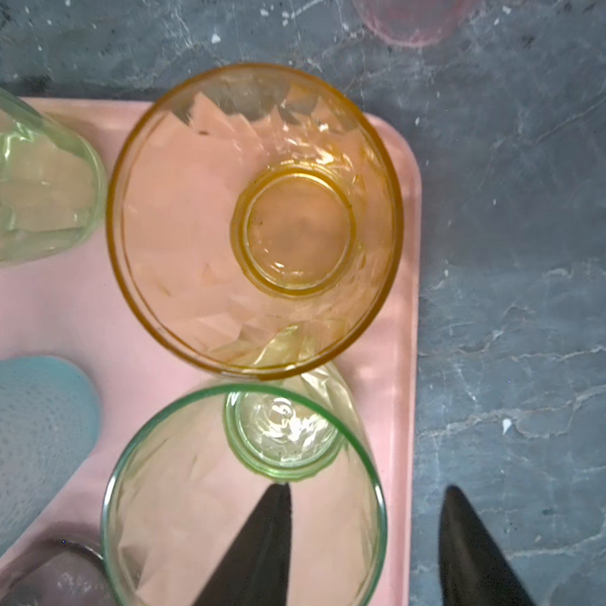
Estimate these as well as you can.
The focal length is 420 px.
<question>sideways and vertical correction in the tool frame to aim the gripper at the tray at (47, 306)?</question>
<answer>15.6 centimeters to the left and 2.5 centimeters down</answer>
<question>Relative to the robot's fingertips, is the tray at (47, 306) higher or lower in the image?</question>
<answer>higher</answer>
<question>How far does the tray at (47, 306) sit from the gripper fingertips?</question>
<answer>19.8 centimeters</answer>
